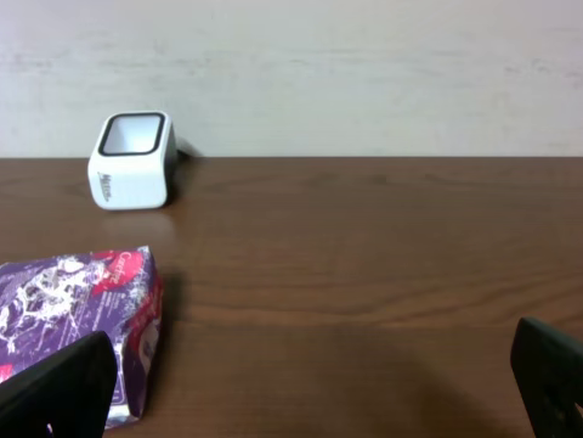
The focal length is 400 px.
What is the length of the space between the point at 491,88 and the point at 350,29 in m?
0.22

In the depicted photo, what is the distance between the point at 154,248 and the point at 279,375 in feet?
0.68

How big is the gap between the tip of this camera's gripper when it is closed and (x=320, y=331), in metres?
0.23

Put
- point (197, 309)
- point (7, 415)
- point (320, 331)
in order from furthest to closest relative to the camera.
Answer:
1. point (197, 309)
2. point (320, 331)
3. point (7, 415)

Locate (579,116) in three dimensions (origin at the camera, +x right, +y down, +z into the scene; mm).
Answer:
(425, -151, 560)

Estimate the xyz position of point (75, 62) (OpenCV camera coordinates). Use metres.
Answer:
(-0.302, -0.219, 0.557)

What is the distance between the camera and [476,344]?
0.969 feet

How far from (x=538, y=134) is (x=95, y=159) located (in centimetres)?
61.3

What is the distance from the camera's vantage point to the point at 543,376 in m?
0.08

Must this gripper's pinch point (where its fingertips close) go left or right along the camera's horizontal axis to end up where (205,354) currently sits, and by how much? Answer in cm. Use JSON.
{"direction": "left", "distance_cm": 6.7}

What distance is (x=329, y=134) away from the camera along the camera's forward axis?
1.945 ft

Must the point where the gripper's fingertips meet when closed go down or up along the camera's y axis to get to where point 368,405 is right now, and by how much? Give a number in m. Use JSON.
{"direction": "down", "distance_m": 0.089}

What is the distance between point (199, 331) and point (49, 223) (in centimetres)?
26.9

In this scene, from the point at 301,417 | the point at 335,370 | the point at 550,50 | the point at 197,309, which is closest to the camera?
the point at 301,417

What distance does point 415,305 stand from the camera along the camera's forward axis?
1.093 ft

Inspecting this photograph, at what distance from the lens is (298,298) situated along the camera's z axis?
346 mm

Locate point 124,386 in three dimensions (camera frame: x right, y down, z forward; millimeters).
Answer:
(-99, 99, 236)

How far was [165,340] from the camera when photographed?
0.31 metres

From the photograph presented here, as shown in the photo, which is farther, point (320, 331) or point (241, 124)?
point (241, 124)

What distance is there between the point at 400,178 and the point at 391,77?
14.2 centimetres

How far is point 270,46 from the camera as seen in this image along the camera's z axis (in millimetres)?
532

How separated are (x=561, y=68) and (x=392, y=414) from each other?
53.3 cm

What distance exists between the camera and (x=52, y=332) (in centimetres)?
25.5

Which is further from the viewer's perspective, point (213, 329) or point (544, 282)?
point (544, 282)

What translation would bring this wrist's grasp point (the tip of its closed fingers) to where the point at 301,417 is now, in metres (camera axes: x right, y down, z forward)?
(0.004, 0.093, 0.158)

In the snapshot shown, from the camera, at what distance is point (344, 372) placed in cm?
28.0

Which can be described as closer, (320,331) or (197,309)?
(320,331)
